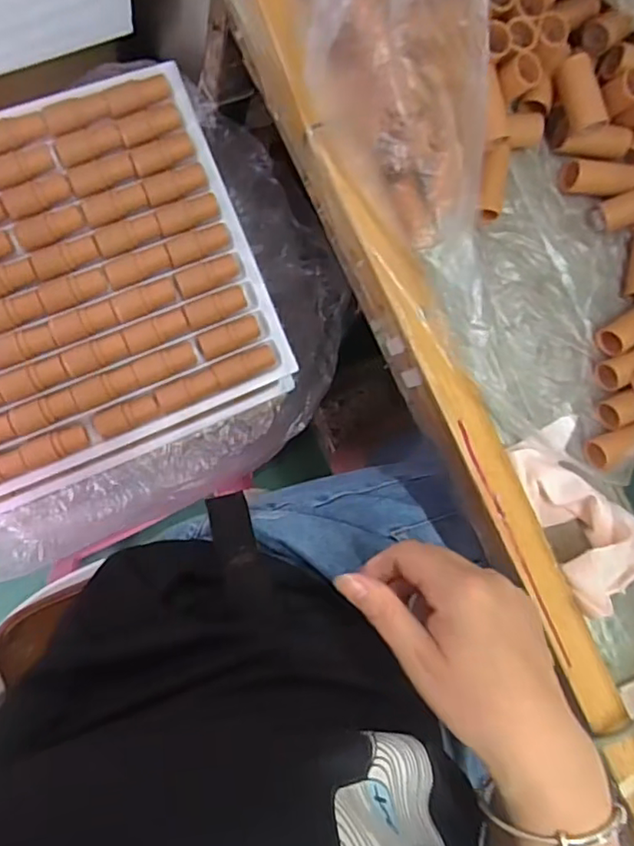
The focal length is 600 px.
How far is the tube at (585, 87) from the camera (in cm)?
37.9
